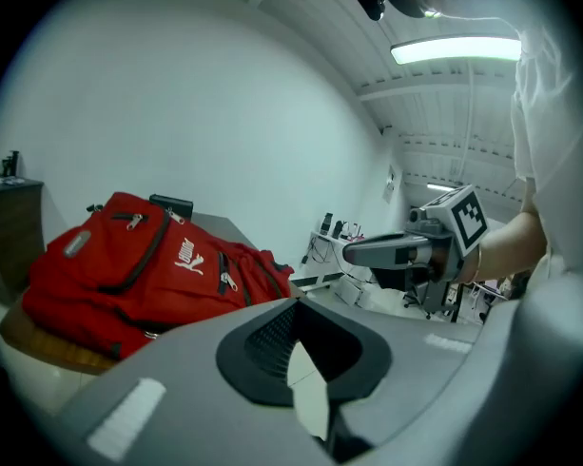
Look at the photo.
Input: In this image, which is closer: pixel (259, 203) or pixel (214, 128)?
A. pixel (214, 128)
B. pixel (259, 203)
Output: A. pixel (214, 128)
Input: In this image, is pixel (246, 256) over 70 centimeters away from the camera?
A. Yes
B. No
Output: B. No
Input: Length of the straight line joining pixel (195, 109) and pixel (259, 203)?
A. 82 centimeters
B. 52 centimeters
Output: A. 82 centimeters
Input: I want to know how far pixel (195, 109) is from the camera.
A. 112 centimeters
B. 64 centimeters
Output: B. 64 centimeters
